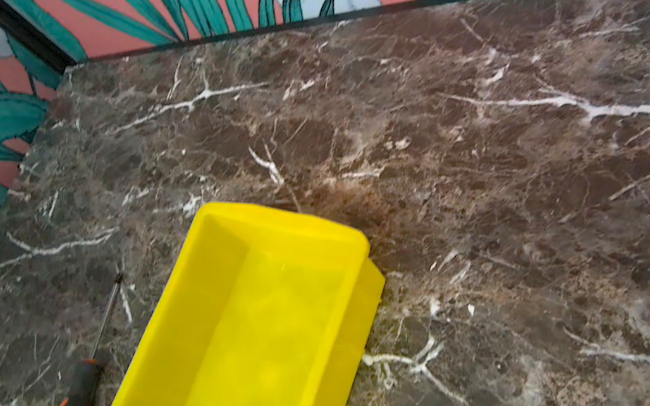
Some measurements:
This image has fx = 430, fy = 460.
the spot at pixel (19,403) distance from lens = 20.2 in
the spot at pixel (492,223) camera range = 13.9 in
camera range to the spot at pixel (175,16) = 27.8 in
front-most of the spot at pixel (298,262), the spot at pixel (23,301) = the spot at pixel (298,262)
